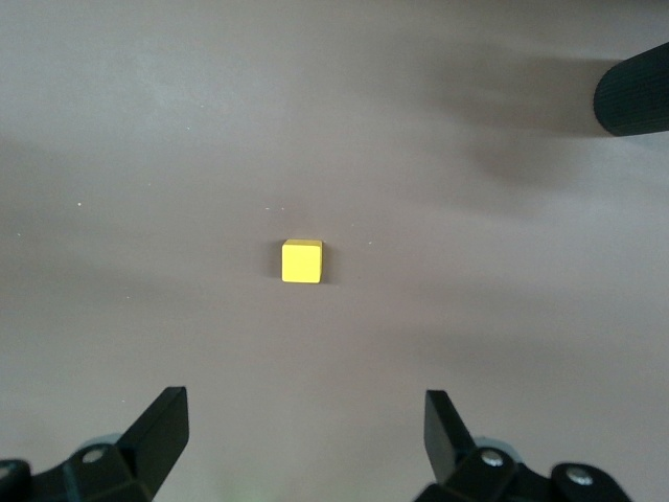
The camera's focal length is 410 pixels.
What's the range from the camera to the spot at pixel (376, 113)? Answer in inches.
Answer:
21.0 inches.
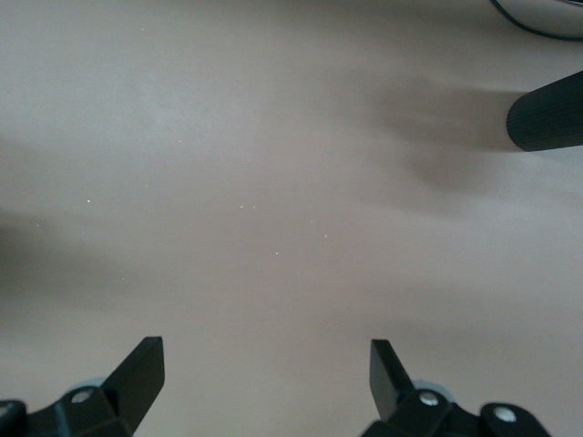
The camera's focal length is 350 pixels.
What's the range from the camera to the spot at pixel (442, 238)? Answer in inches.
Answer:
23.3 inches.
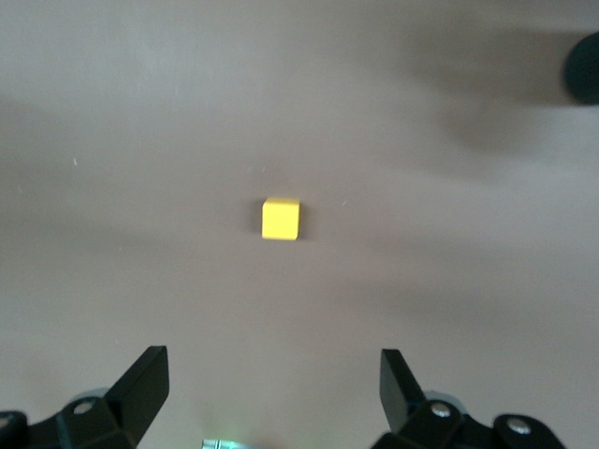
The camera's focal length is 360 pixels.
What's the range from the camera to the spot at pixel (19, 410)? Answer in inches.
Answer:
25.7 inches.
